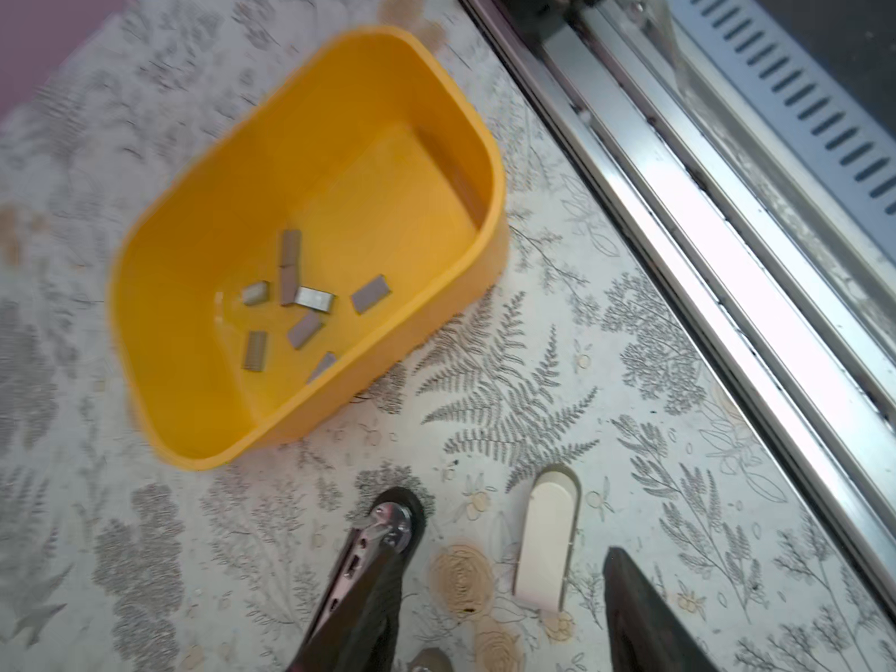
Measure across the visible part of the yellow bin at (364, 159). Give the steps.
Physical span ≈ 24.7 cm
Edge pixels: (129, 391), (475, 112)
Apparent span = √((475 − 129)² + (391 − 112)²) = 444 px
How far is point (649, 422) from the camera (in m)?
0.214
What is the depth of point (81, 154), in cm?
37.2
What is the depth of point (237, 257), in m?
0.288
